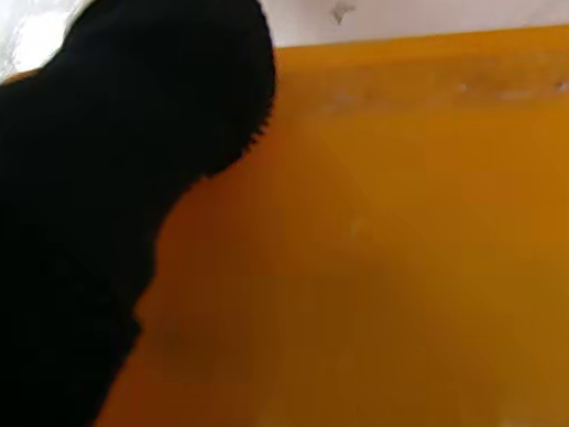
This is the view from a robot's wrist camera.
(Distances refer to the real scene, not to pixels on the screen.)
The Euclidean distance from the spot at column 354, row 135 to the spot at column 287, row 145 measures 1 cm.
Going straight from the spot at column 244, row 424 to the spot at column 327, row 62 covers 6 cm.
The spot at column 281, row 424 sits 8 cm from the camera.
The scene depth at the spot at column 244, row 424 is 9 cm.
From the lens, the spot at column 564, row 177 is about 9 cm away.
